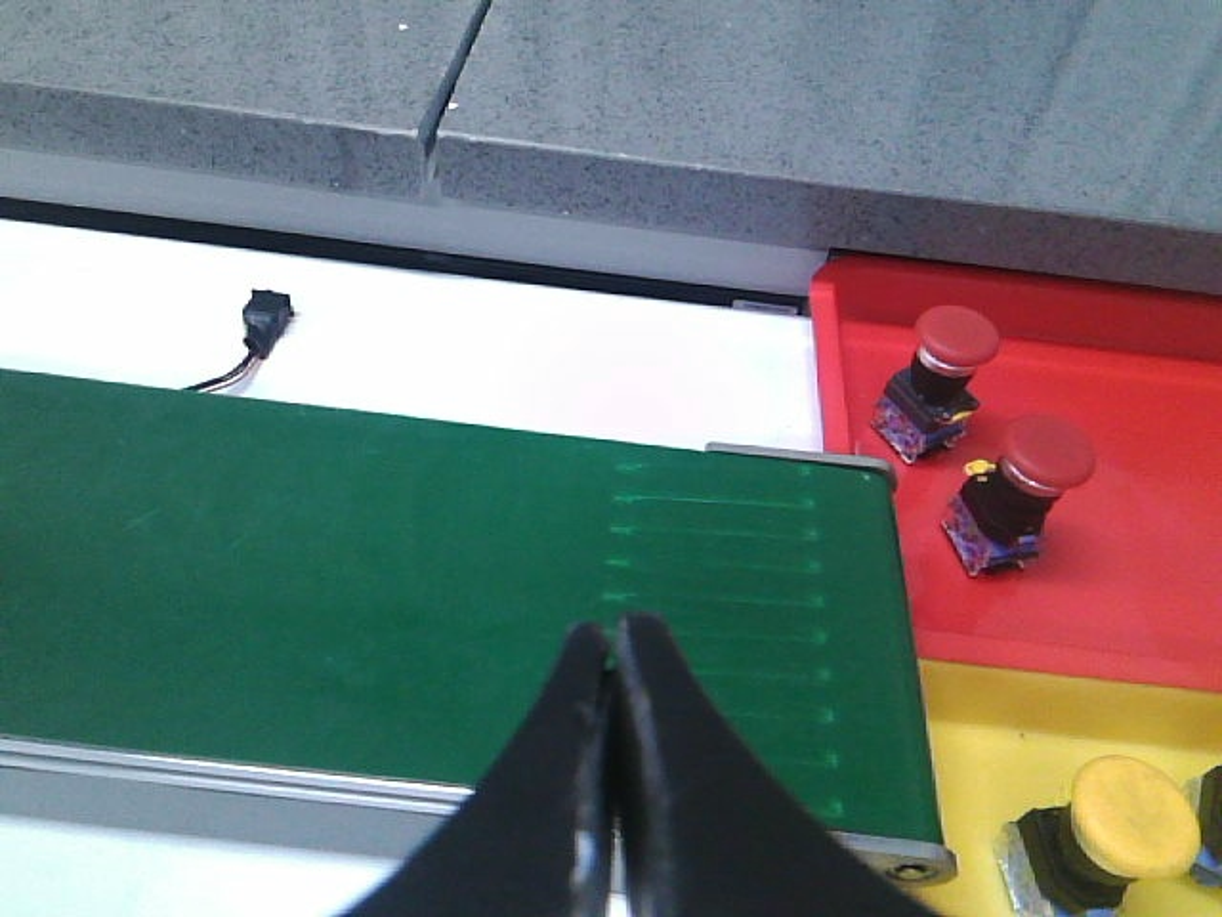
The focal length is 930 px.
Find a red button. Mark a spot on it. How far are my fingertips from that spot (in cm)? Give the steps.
Where the fingertips would meet: pixel (623, 692), depth ≈ 11.7 cm
Red button: pixel (961, 339), depth ≈ 43.0 cm
Ahead = object depth − fingertip depth = 43.0 − 11.7 = 31.3 cm
Right of the fingertips ≈ 15.7 cm
Down from the fingertips ≈ -7.7 cm
Straight-line distance = √(ahead² + right² + down²) = √(31.3² + 15.7² + (-7.7)²) = 35.9 cm
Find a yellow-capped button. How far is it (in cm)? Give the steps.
Position in the image: (1131, 816)
Opposite edges: (1135, 759), (1135, 877)
Apparent span = 877 − 759 = 118 px
Physical span ≈ 3.6 cm
Distance = focal length × physical span / apparent span = 930 × 3.6 / 118 = 28.4 cm
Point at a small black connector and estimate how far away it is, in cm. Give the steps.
Position in the image: (270, 310)
Opposite edges: (249, 349), (277, 292)
Apparent span = √((277 − 249)² + (349 − 292)²) = 64 px
Physical span ≈ 3.6 cm
Distance = focal length × physical span / apparent span = 930 × 3.6 / 64 = 52.3 cm
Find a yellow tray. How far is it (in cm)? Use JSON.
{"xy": [1012, 734], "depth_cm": 38.5}
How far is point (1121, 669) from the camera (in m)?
0.374
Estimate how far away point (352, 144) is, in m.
0.491
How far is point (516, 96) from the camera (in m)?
0.514
